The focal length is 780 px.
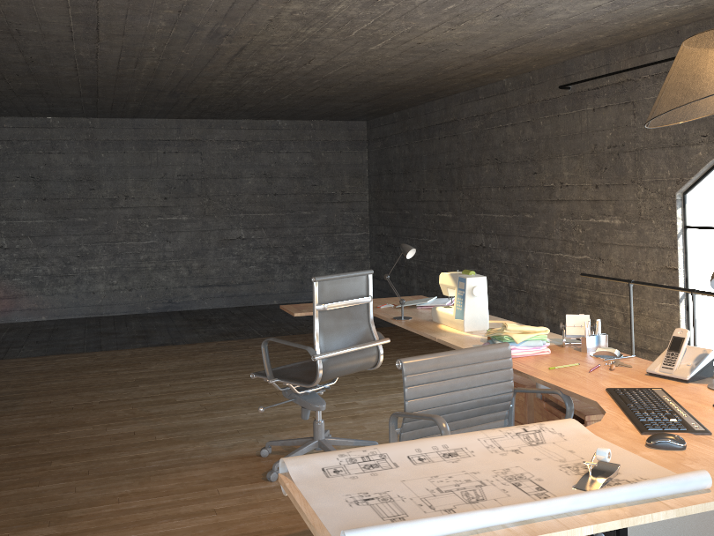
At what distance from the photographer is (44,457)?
4523mm

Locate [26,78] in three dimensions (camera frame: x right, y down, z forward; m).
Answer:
(-2.91, -1.67, 6.77)

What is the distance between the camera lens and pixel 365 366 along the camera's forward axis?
4180mm

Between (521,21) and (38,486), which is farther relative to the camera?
(521,21)

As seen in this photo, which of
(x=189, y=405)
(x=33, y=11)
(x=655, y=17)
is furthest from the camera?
(x=189, y=405)

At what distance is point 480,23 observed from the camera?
490 cm

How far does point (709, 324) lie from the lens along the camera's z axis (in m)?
26.6

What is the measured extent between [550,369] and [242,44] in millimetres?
3524

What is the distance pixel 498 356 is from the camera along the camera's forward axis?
2.86 metres

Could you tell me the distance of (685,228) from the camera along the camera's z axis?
5313 millimetres

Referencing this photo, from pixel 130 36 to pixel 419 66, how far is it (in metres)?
2.51

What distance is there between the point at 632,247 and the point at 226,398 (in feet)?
10.4

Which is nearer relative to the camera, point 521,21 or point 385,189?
point 521,21

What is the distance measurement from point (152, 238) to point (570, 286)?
237 inches

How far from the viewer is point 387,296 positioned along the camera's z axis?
10.9m

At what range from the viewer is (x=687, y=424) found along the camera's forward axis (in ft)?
7.33

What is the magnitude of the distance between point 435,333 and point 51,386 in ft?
12.0

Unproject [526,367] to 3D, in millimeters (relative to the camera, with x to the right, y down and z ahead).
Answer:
(653, 378, 3039)

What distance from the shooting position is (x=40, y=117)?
9.94 metres

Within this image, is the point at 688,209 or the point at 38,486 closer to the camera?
the point at 38,486

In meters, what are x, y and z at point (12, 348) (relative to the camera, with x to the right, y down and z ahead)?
(-3.55, 0.82, 8.27)

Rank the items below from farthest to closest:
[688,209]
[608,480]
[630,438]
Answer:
[688,209] → [630,438] → [608,480]

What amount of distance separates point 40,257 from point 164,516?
7.30 metres
